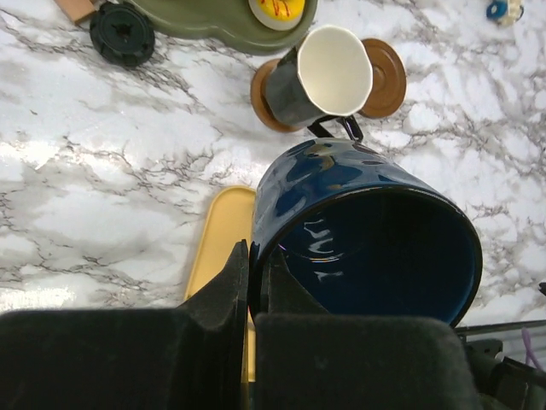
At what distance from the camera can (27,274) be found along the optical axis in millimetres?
315

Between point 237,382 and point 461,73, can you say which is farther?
point 461,73

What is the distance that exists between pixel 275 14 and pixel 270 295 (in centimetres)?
37.8

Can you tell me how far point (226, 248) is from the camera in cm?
39.1

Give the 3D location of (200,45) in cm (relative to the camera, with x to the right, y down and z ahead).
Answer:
(-8.4, -18.5, 37.6)

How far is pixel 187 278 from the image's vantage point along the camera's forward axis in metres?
0.377

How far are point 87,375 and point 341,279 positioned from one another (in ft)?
0.549

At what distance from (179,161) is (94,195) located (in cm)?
9.3

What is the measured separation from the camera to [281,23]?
0.388 metres

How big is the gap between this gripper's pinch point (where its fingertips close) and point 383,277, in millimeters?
72

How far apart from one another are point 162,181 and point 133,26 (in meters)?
0.153

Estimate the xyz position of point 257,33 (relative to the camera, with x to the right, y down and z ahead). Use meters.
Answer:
(-0.021, -0.206, 0.391)

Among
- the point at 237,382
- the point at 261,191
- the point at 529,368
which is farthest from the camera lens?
the point at 529,368

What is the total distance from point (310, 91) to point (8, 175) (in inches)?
11.38

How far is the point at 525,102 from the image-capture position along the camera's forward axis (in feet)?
2.055

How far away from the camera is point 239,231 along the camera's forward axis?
0.396 m

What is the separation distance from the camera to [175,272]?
37.1cm

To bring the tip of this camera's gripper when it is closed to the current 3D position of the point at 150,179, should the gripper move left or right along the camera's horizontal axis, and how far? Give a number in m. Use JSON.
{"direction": "left", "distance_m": 0.128}

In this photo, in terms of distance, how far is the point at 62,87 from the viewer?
0.322m

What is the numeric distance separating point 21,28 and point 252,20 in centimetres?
23.1

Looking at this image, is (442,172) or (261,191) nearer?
(261,191)

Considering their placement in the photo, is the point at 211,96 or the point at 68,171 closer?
the point at 68,171

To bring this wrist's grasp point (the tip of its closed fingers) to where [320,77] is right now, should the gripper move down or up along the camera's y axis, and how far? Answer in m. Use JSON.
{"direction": "up", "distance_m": 0.140}

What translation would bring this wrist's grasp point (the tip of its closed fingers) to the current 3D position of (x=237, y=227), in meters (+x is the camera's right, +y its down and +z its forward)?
(-0.038, 0.003, 0.247)

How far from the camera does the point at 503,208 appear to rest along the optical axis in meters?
0.608

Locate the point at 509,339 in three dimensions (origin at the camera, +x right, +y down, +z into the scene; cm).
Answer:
(44.3, 24.6, 62.3)

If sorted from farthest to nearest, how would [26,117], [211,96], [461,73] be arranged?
[461,73] > [211,96] > [26,117]
